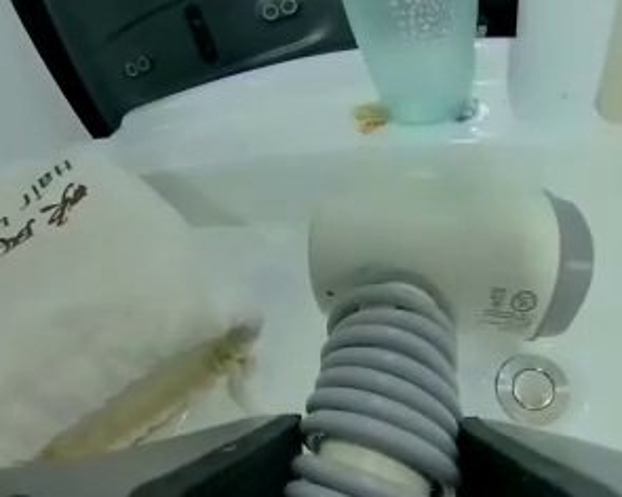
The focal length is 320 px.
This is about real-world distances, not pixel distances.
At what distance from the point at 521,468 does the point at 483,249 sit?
0.061m

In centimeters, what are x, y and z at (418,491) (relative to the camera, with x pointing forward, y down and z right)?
(6.8, 6.5, 2.6)

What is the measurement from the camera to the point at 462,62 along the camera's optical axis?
0.156m

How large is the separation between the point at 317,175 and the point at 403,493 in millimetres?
200

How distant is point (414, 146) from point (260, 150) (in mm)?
115

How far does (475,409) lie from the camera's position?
207 millimetres

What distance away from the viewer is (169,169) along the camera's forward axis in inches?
10.93

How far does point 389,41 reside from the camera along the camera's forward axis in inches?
6.31

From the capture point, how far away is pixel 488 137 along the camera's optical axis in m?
0.166

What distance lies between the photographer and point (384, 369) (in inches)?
3.30

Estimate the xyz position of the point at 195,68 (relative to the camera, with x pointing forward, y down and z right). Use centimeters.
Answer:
(44.9, -26.6, -18.1)

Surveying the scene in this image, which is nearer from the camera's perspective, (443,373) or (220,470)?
(220,470)

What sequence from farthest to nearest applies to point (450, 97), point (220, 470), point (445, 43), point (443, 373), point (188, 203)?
point (188, 203), point (450, 97), point (445, 43), point (443, 373), point (220, 470)

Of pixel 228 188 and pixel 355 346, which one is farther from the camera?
pixel 228 188

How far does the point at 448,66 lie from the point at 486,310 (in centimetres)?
14.6

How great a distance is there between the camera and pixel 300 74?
266 mm

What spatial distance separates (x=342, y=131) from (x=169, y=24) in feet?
1.240

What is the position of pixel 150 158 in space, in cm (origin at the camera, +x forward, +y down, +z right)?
(29.7, -8.4, -15.4)

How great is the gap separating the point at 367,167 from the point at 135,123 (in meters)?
0.299

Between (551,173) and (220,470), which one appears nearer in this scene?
(220,470)

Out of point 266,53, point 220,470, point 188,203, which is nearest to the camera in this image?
point 220,470

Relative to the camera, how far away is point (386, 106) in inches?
7.91

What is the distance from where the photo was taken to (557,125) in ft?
0.487
